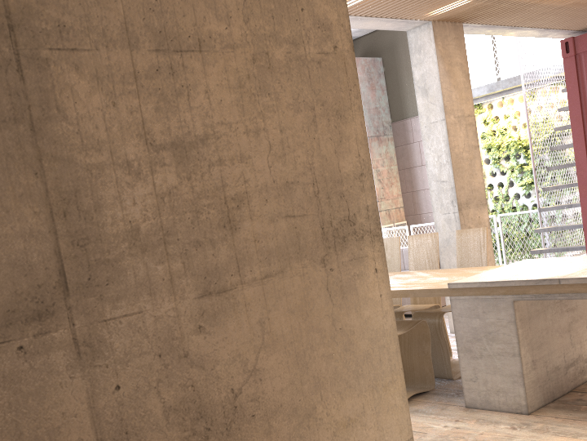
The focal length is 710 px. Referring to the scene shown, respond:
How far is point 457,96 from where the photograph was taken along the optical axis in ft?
25.3

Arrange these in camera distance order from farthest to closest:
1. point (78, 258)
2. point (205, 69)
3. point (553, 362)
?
1. point (553, 362)
2. point (205, 69)
3. point (78, 258)

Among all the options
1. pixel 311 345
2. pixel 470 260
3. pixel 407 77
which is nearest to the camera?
pixel 311 345

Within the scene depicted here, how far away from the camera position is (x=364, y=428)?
3.33m

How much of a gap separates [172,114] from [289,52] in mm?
707

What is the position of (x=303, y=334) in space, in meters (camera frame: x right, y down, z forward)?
(0.05, 0.51, 3.15)

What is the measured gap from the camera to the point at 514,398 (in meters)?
4.74

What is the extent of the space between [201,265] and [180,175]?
36cm

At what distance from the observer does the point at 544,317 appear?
4.89 metres

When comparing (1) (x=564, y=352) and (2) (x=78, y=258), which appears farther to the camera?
(1) (x=564, y=352)

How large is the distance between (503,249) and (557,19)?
429 centimetres

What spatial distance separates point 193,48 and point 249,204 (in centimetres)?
65

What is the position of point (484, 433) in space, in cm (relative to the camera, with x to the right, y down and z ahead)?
(122, 135, 447)

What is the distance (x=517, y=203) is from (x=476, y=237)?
8.15 meters

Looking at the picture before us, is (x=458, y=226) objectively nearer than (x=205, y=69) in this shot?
No

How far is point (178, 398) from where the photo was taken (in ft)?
8.88

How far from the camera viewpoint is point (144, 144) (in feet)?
8.98

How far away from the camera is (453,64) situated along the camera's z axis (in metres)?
7.70

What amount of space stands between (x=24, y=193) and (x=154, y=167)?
0.52 m

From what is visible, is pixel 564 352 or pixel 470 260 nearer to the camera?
pixel 564 352

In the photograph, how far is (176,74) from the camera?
2.86 m

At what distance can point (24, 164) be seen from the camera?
7.97ft

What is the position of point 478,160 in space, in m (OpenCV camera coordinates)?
(1.99, -0.64, 7.84)
